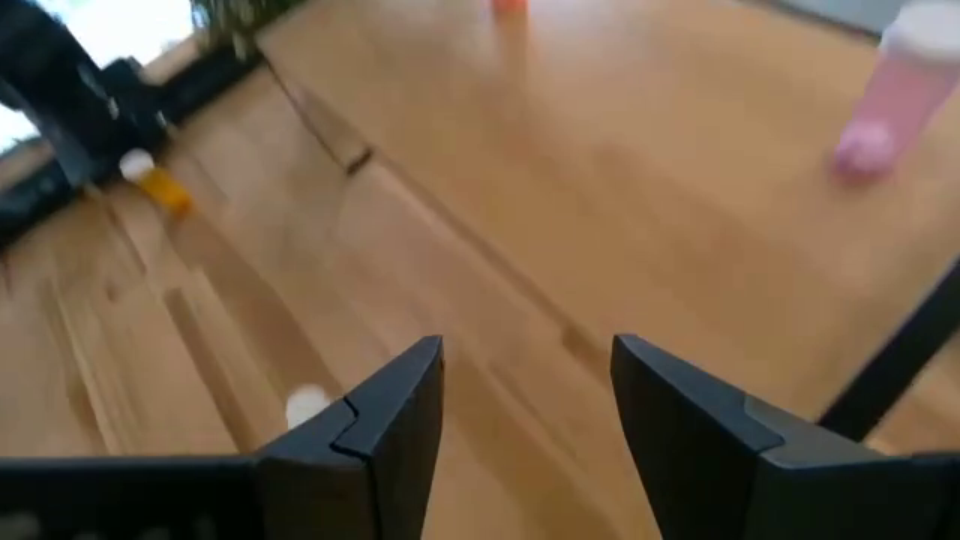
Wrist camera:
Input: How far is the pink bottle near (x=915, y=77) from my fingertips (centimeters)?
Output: 15.5
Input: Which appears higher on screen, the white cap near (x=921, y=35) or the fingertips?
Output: the white cap near (x=921, y=35)
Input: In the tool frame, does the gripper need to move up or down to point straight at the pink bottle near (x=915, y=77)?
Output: up
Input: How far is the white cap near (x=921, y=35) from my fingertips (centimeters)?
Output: 15.5
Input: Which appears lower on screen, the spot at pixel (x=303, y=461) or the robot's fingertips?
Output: the spot at pixel (x=303, y=461)
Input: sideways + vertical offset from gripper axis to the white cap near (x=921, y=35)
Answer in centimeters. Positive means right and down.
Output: [12.1, -7.1]
